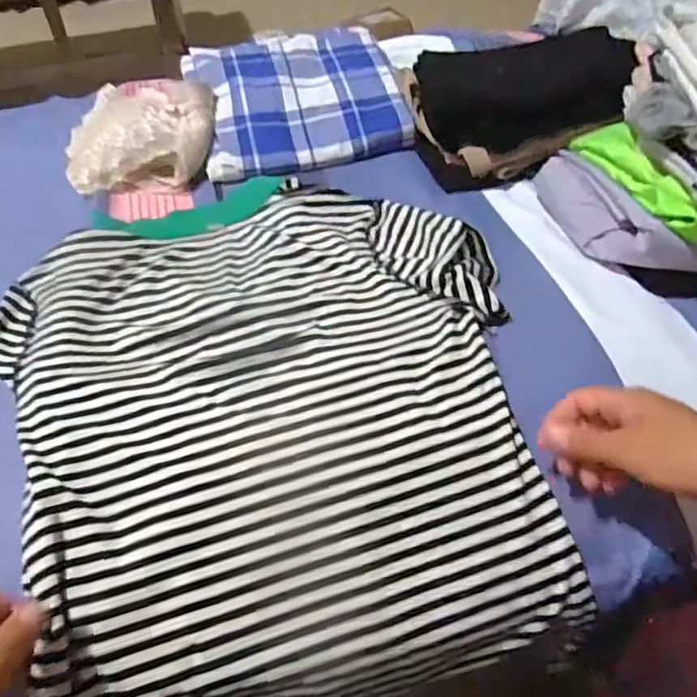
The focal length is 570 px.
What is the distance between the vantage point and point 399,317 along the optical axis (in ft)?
1.815

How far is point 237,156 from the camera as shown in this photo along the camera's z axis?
2.366ft

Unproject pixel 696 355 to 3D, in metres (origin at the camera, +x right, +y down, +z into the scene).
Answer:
(0.319, 0.006, 0.526)

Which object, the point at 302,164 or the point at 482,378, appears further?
the point at 302,164

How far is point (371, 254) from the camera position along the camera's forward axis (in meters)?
0.618

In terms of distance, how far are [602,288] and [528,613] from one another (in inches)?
12.42

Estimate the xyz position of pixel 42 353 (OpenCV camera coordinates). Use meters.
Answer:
(-0.275, 0.005, 0.516)

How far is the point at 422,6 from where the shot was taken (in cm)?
210.4

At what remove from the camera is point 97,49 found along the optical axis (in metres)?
1.383

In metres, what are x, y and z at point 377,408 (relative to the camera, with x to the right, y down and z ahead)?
(0.025, 0.052, 0.499)

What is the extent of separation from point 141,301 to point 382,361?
25.5 centimetres

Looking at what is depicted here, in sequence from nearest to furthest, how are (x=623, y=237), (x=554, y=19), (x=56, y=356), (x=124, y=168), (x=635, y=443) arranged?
1. (x=635, y=443)
2. (x=56, y=356)
3. (x=623, y=237)
4. (x=124, y=168)
5. (x=554, y=19)

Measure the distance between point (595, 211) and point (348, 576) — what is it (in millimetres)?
441

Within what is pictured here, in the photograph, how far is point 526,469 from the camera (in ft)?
1.535

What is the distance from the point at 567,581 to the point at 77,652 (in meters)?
0.358

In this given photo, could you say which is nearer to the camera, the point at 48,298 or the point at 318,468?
the point at 318,468

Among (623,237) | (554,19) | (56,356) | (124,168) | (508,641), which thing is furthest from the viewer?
(554,19)

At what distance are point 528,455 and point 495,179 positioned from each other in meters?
0.366

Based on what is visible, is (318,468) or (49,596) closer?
(49,596)

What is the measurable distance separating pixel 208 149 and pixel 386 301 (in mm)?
332

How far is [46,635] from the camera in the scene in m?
0.387

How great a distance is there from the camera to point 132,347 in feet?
1.758

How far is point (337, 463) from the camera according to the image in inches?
19.22
